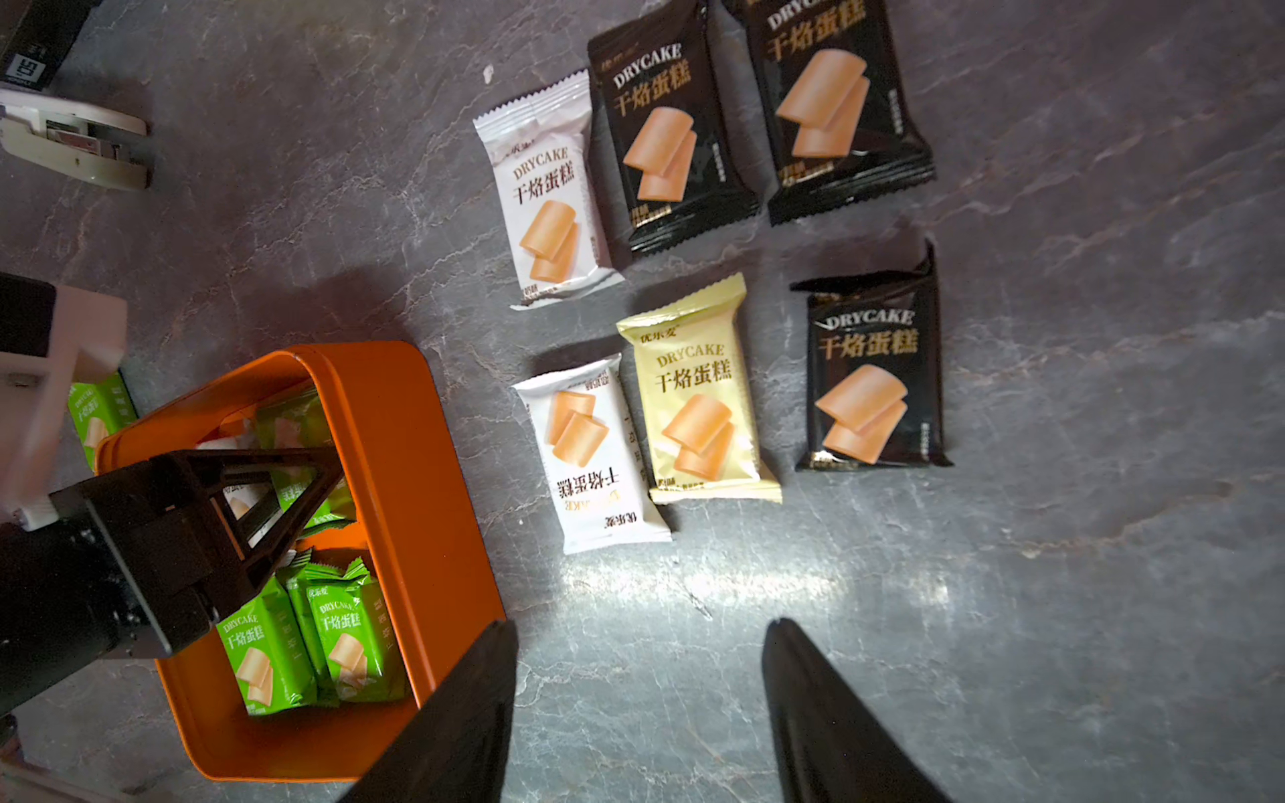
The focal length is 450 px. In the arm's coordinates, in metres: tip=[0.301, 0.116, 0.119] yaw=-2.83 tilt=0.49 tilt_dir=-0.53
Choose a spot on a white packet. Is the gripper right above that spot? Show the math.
White packet: pixel (609, 514)
Going straight down, the gripper lands at: (717, 497)
Error right in the image ≈ -0.048 m
Error up in the image ≈ -0.011 m
Image right, in the arm's axes = (cos(yaw), sin(yaw)) = (cos(-2.83), sin(-2.83)) = (-0.952, -0.307)
Image up, in the arm's axes = (-sin(yaw), cos(yaw)) = (0.307, -0.952)
Move = error right × image right + error up × image up = -0.048 × (-0.952, -0.307) + (-0.011) × (0.307, -0.952) = (0.042, 0.025) m
Goal = tip + move = (0.301, 0.116) + (0.042, 0.025) = (0.343, 0.141) m
Length of the move = √(0.042² + 0.025²) = 0.049 m
Lined up (within 0.02 m)? 0.049 ≥ 0.02, so no
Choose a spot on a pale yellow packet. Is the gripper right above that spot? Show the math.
Pale yellow packet: pixel (693, 383)
Going straight down, the gripper lands at: (717, 497)
Error right in the image ≈ -0.010 m
Error up in the image ≈ 0.045 m
Image right, in the arm's axes = (cos(yaw), sin(yaw)) = (cos(-2.83), sin(-2.83)) = (-0.952, -0.307)
Image up, in the arm's axes = (-sin(yaw), cos(yaw)) = (0.307, -0.952)
Move = error right × image right + error up × image up = -0.010 × (-0.952, -0.307) + 0.045 × (0.307, -0.952) = (0.023, -0.040) m
Goal = tip + move = (0.301, 0.116) + (0.023, -0.040) = (0.324, 0.076) m
Length of the move = √(0.023² + (-0.040)²) = 0.046 m
Lined up (within 0.02 m)? 0.046 ≥ 0.02, so no
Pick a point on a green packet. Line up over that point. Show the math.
Green packet: pixel (345, 597)
Going straight down, the gripper lands at: (717, 497)
Error right in the image ≈ -0.206 m
Error up in the image ≈ -0.075 m
Image right, in the arm's axes = (cos(yaw), sin(yaw)) = (cos(-2.83), sin(-2.83)) = (-0.952, -0.307)
Image up, in the arm's axes = (-sin(yaw), cos(yaw)) = (0.307, -0.952)
Move = error right × image right + error up × image up = -0.206 × (-0.952, -0.307) + (-0.075) × (0.307, -0.952) = (0.173, 0.135) m
Goal = tip + move = (0.301, 0.116) + (0.173, 0.135) = (0.474, 0.251) m
Length of the move = √(0.173² + 0.135²) = 0.219 m
Lined up before the move (within 0.02 m)? 0.219 ≥ 0.02, so no
